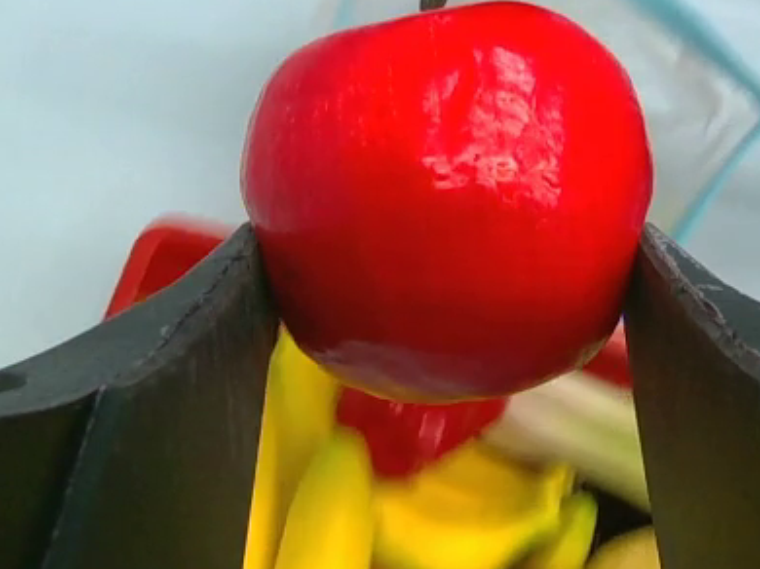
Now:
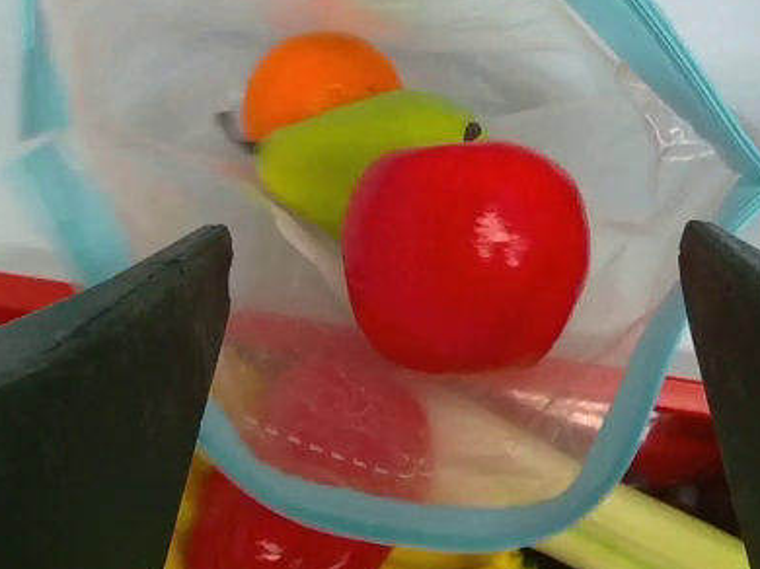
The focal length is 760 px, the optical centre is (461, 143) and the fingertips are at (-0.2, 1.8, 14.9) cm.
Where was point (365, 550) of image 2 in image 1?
[459, 419]
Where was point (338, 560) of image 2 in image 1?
[439, 418]
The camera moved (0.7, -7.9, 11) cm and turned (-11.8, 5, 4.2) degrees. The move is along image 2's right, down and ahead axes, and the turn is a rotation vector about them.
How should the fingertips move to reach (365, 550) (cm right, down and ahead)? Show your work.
Same point in image 1: (459, 419)
Lens distortion: small
With the camera's turn undone = (459, 419) rotated by (11.8, -5, -4.2) degrees = (408, 254)
Parallax in y = 254 - 550 = -296 px
Pixels from centre = 254 - 143 = 111 px
Depth = (focal length * move down - pixels from centre * move ahead) / parallax = (760 * (-7.9) - 111 * 11) / (-296) = (-6004 - 1221) / (-296) = -7225 / (-296) = 24.4 cm
Right of the camera ~ -3.1 cm
Down from the camera ~ 13.3 cm
From the fingertips = (right, down, depth) - fingertips = (-3.1, 13.3, 24.4) - (-0.2, 1.8, 14.9) = (-2.9, 11.5, 9.5) cm
Between the fingers? no
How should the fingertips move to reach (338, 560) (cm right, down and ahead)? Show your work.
Same point in image 1: (439, 418)
Lens distortion: small
With the camera's turn undone = (439, 418) rotated by (11.8, -5, -4.2) degrees = (389, 255)
Parallax in y = 255 - 560 = -305 px
Pixels from centre = 255 - 143 = 112 px
Depth = (focal length * move down - pixels from centre * move ahead) / parallax = (760 * (-7.9) - 112 * 11) / (-305) = (-6004 - 1232) / (-305) = -7236 / (-305) = 23.7 cm
Right of the camera ~ -3.9 cm
Down from the camera ~ 13.2 cm
From the fingertips = (right, down, depth) - fingertips = (-3.9, 13.2, 23.7) - (-0.2, 1.8, 14.9) = (-3.7, 11.4, 8.8) cm
Between the fingers? no
